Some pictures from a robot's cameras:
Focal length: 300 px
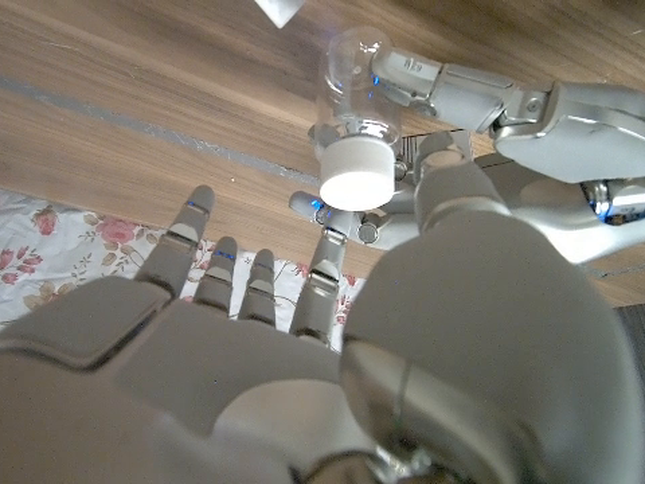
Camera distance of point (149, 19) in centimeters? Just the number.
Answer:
21.8
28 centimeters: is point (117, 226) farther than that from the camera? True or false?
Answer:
True
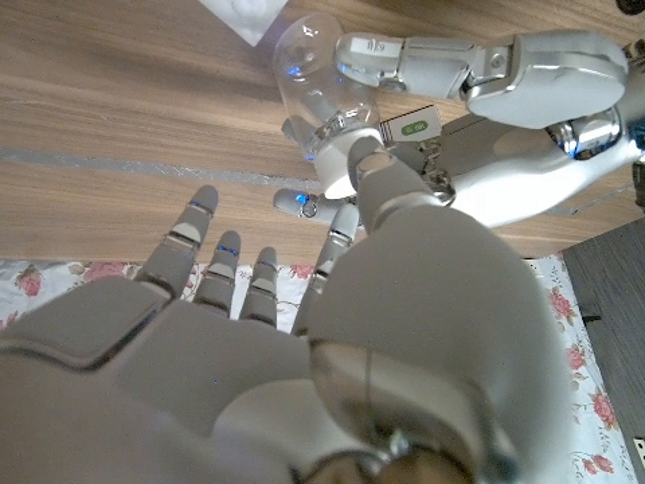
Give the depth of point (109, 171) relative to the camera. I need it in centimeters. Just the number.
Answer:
30.5
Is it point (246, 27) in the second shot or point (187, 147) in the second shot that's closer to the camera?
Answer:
point (246, 27) in the second shot
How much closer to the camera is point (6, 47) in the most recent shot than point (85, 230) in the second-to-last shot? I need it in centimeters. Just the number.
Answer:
28.2
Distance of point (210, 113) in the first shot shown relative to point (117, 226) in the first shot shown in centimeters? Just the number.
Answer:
33.9
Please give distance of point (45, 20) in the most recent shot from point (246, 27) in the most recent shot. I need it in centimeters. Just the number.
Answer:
14.5
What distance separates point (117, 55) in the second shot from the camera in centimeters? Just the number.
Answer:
21.3
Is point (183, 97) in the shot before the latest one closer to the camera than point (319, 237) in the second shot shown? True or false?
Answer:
True
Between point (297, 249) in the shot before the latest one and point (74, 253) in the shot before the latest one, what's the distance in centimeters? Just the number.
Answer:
38.4
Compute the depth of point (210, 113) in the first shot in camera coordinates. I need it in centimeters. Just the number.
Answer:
29.4
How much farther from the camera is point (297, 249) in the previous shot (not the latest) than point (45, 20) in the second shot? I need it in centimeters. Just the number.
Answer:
38.3
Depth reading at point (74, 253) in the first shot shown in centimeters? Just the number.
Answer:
45.5
